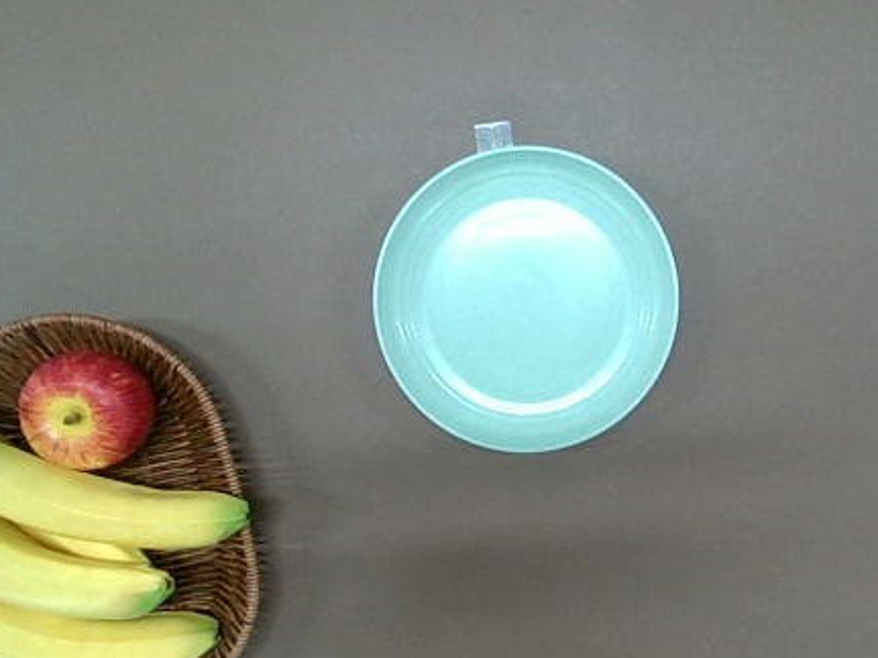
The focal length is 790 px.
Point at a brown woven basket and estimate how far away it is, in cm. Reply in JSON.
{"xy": [186, 453], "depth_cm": 53.8}
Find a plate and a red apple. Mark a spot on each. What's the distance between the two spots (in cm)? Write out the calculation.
Plate: pixel (526, 276), depth ~ 52.7 cm
Red apple: pixel (86, 406), depth ~ 47.7 cm
Gap in the image plane ~ 28.1 cm
Depth gap = 52.7 - 47.7 = 5.0 cm
Straight-line distance = sqrt(gap in the image plane**2 + depth gap**2) = sqrt(28.1**2 + 5.0**2) = 28.5 cm
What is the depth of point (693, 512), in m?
0.552
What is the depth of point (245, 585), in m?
0.536
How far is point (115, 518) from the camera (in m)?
0.486
